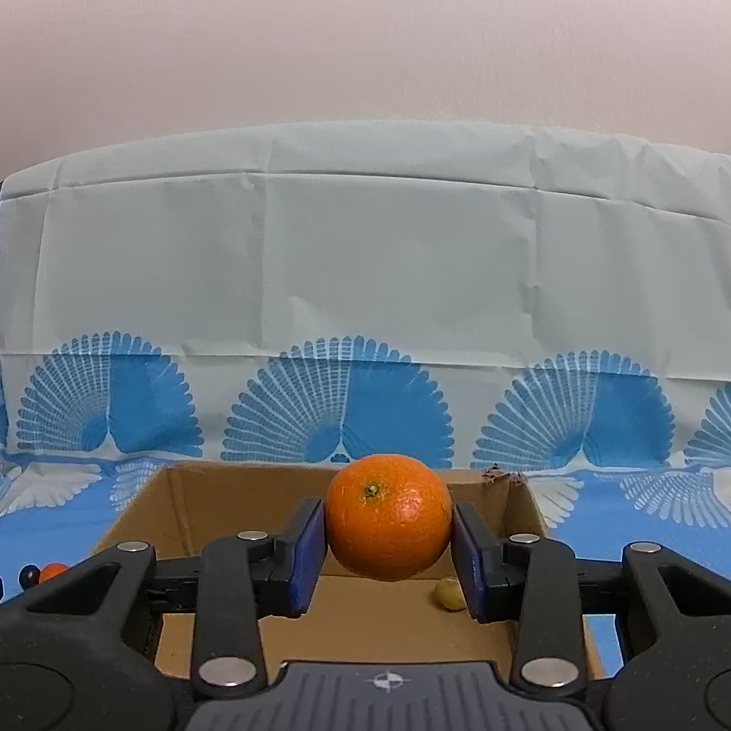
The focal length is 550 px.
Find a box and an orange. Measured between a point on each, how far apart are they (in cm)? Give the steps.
Box: at (356, 618), depth ≈ 39.4 cm
Orange: at (388, 509), depth ≈ 12.6 cm
Difference in the image plane ≈ 15.3 cm
Depth difference = 39.4 − 12.6 = 26.8 cm
Total distance = √(difference in the image plane² + depth difference²) = √(15.3² + 26.8²) = 30.9 cm
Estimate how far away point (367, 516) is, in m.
0.13
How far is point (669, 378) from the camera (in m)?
0.64
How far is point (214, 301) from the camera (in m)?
0.62
